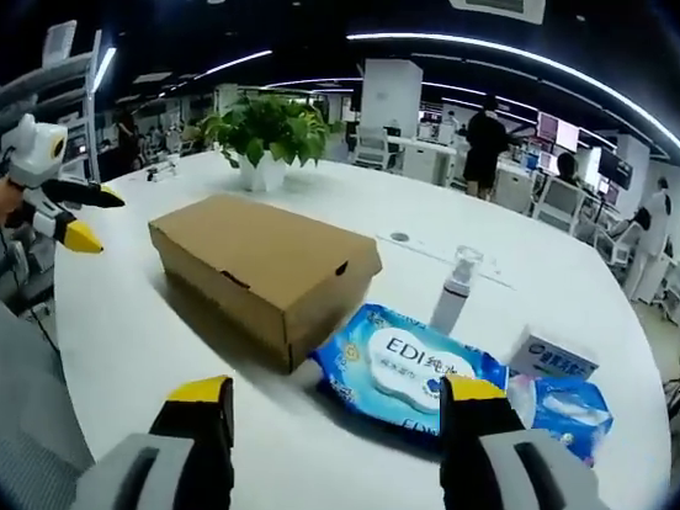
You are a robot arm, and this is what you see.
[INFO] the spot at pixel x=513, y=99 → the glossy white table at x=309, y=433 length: 669.9 cm
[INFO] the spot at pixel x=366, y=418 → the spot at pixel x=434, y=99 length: 659.8 cm
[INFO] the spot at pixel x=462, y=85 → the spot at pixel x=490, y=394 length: 659.2 cm
